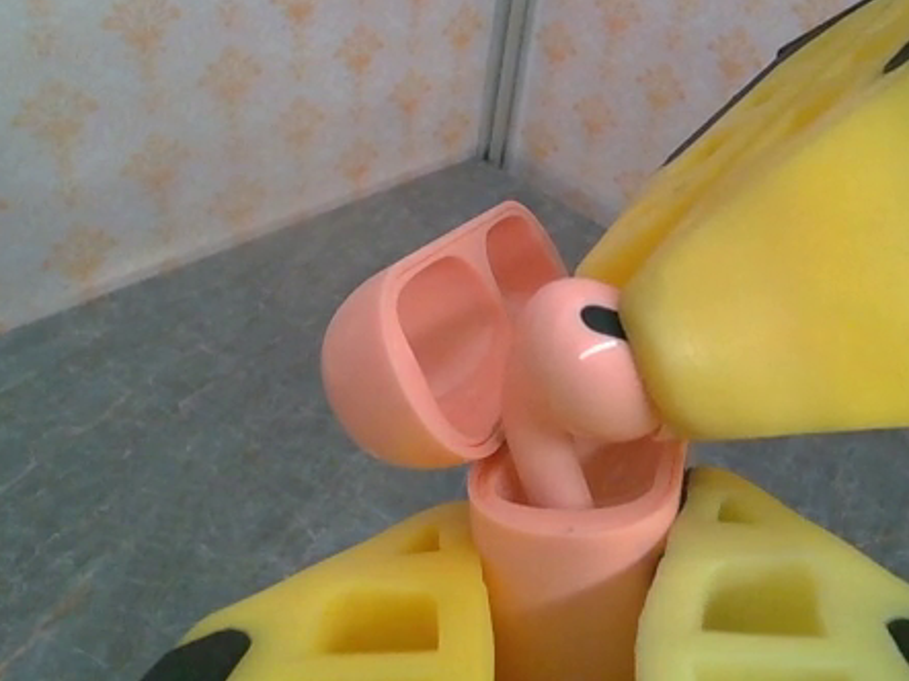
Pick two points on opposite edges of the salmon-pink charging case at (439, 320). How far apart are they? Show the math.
True size ~ 2.0 cm
Edge pixels: (405, 259), (500, 427)
Size in the image = sqrt((500 - 405)**2 + (427 - 259)**2) = 193 px
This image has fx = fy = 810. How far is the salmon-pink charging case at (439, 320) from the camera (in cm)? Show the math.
Distance = focal length * true size / size in the image = 810 * 2.0 / 193 = 8.4 cm
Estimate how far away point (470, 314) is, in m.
0.096
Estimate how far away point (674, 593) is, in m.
0.065
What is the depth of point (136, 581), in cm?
46.8
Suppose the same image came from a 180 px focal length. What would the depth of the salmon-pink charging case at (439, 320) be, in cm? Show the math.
Distance = focal length * true size / size in the image = 180 * 2.0 / 193 = 1.9 cm
